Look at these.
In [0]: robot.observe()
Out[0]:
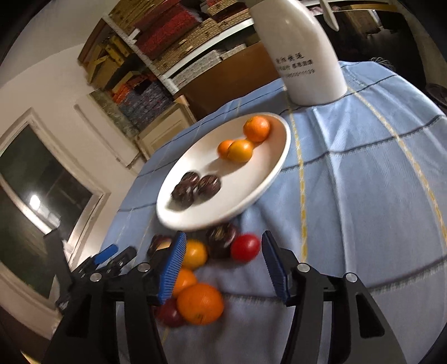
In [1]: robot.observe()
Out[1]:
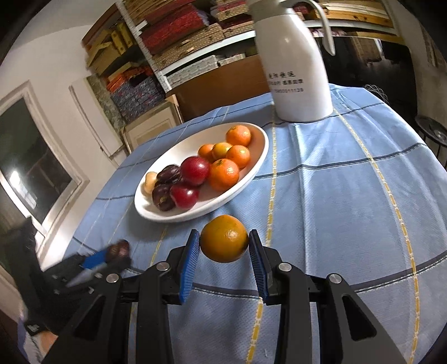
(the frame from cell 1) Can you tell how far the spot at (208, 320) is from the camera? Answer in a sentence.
The range from the camera to the spot at (208, 320) is 13.1 cm.
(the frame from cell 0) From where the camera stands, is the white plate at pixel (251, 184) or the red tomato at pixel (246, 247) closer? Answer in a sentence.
Between the white plate at pixel (251, 184) and the red tomato at pixel (246, 247), the lens is nearest to the red tomato.
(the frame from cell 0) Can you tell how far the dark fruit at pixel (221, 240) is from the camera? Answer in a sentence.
Looking through the camera, the dark fruit at pixel (221, 240) is about 18.4 cm away.
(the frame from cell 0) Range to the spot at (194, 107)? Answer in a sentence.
The distance from the camera to the spot at (194, 107) is 115.0 cm.
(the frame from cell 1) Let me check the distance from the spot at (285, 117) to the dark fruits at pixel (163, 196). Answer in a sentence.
The straight-line distance between the spot at (285, 117) and the dark fruits at pixel (163, 196) is 29.6 cm.
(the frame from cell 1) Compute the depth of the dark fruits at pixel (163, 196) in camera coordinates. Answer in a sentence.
Looking through the camera, the dark fruits at pixel (163, 196) is about 24.7 cm away.
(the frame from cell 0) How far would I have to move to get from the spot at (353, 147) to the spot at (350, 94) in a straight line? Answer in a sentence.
The direct distance between the spot at (353, 147) and the spot at (350, 94) works out to 17.1 cm.
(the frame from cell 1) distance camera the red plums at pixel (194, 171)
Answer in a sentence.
The red plums at pixel (194, 171) lies at roughly 21.2 cm from the camera.
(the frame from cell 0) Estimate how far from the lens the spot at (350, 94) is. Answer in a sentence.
The spot at (350, 94) appears at a camera distance of 23.4 cm.
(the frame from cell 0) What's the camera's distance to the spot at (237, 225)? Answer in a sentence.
The distance between the lens and the spot at (237, 225) is 21.0 cm.
